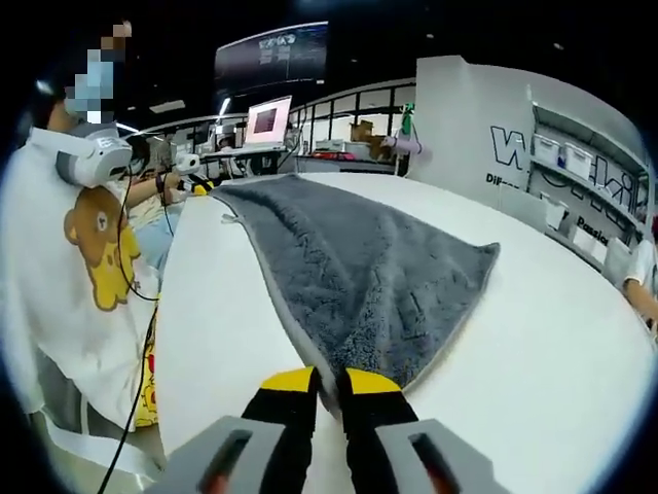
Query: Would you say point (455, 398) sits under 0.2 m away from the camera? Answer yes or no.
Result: yes
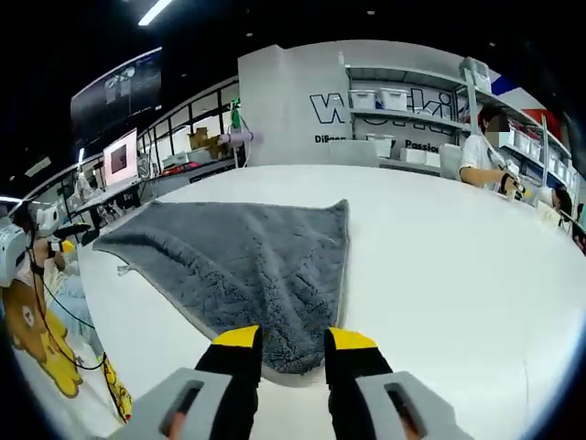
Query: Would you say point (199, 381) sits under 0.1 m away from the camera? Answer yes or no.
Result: yes
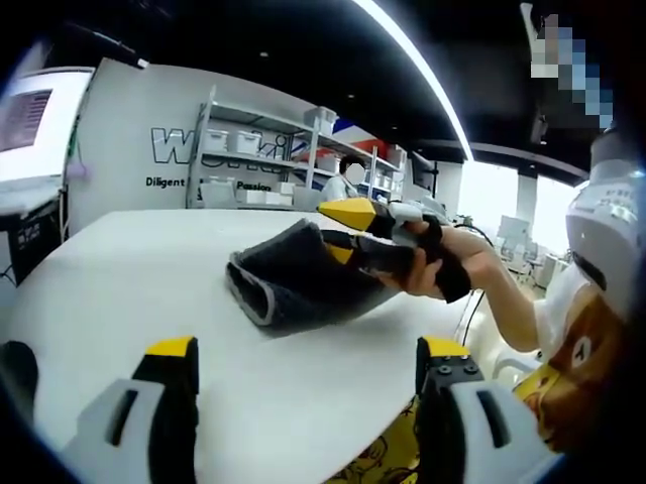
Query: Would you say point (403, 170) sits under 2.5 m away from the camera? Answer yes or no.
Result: no
